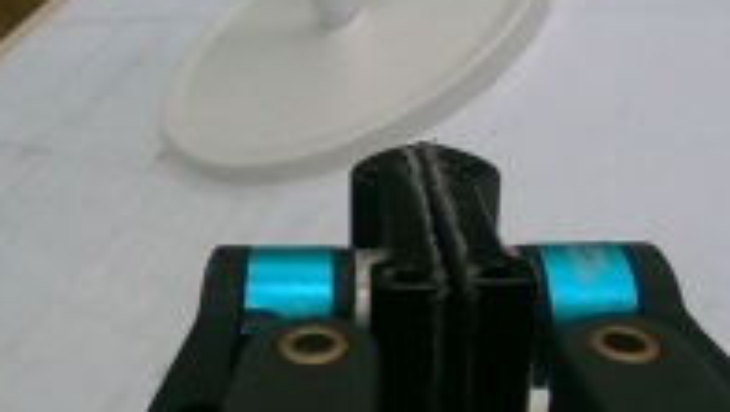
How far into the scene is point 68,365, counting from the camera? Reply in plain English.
The camera is separated from point 68,365 by 31.7 centimetres.

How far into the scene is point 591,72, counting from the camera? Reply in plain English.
The camera is separated from point 591,72 by 30.8 centimetres.

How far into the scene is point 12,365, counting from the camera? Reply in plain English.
The camera is separated from point 12,365 by 33.3 centimetres.

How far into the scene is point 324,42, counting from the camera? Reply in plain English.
The camera is separated from point 324,42 by 39.2 centimetres.

